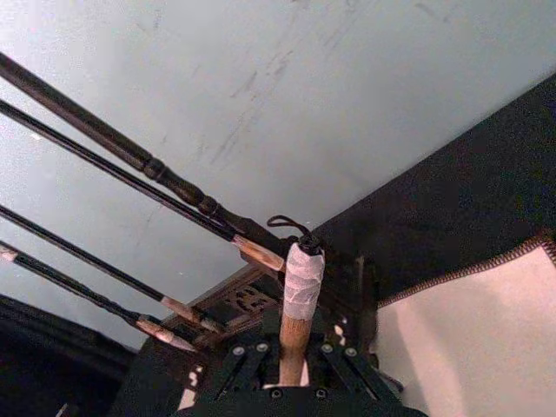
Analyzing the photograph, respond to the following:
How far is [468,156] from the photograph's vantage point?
29.0 centimetres

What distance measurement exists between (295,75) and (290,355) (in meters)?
0.26

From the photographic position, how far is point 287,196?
43.1 cm

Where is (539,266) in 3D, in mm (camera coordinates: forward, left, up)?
(191, -149, -32)

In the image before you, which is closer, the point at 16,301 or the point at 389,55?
the point at 389,55

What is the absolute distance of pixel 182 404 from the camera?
0.49m

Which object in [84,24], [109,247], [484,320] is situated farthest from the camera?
[109,247]

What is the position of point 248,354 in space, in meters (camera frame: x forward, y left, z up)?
(0.132, 0.011, -0.056)

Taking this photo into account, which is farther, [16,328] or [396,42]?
[16,328]

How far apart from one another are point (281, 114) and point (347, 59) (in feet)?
0.28

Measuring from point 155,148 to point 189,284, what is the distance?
0.32 metres

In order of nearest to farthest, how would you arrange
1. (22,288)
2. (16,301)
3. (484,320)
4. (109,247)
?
(484,320), (109,247), (22,288), (16,301)

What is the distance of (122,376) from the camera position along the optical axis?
0.97m

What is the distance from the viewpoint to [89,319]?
2.990 ft

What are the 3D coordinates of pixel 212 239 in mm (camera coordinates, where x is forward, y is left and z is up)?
(531, 99, -47)

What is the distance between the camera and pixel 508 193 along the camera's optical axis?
0.24 metres

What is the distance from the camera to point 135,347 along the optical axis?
998 millimetres

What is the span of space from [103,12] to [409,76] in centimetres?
28.3

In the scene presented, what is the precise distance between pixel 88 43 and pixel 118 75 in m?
0.04

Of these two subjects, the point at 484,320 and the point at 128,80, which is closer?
the point at 484,320

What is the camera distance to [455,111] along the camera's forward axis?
30.9 cm

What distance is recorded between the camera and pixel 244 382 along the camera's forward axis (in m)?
0.12

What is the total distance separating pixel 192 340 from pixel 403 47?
1.222 feet
